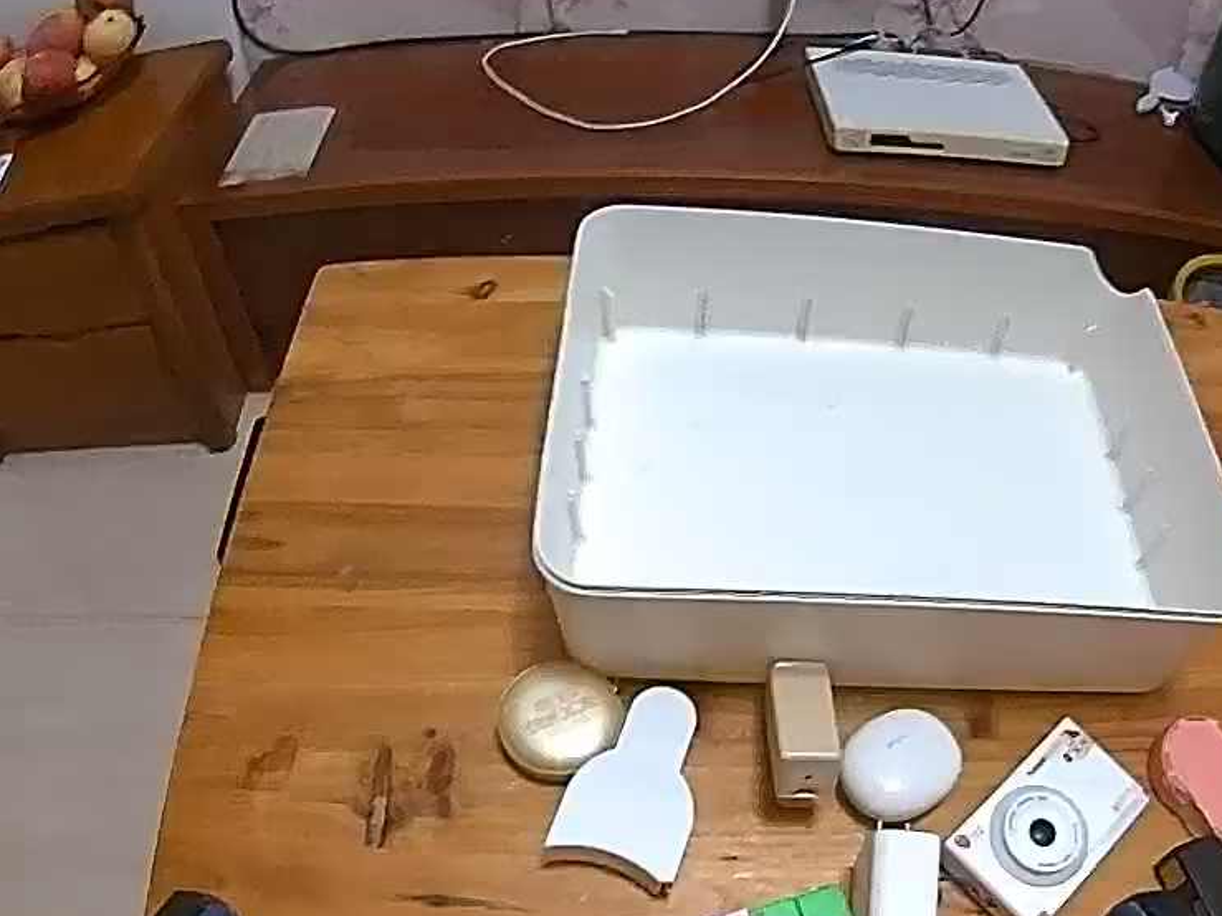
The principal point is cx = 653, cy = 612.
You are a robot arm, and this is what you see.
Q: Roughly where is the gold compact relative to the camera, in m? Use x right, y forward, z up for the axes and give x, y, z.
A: (-0.043, 0.421, -0.045)
